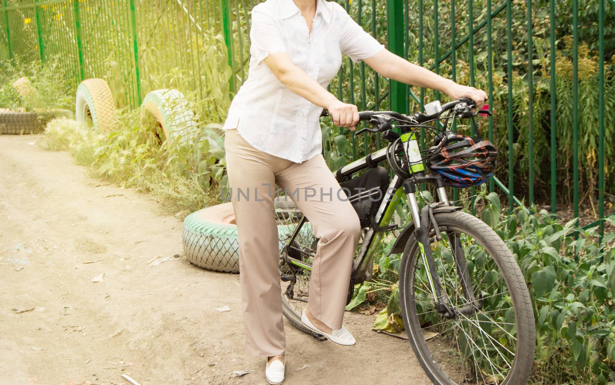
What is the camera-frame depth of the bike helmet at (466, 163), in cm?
250.4
